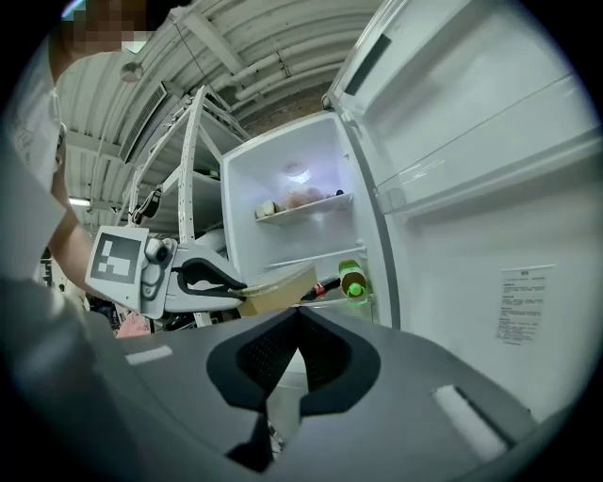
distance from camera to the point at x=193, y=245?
The point at x=193, y=245 sits about 0.179 m away.
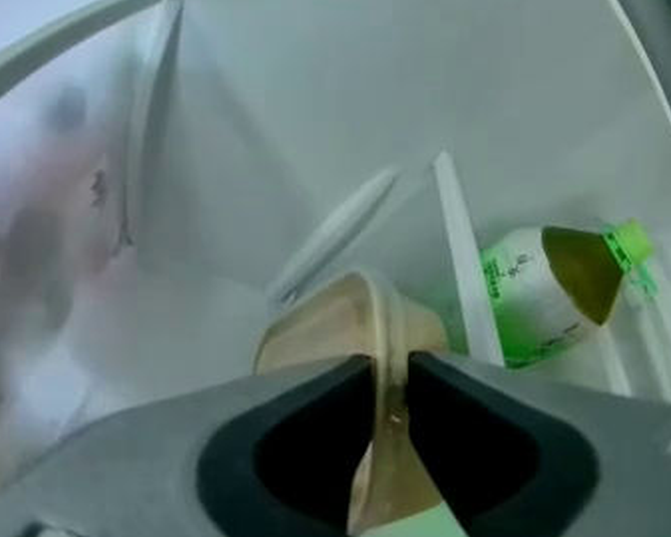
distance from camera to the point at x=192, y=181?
The point at x=192, y=181 sits about 0.232 m away.
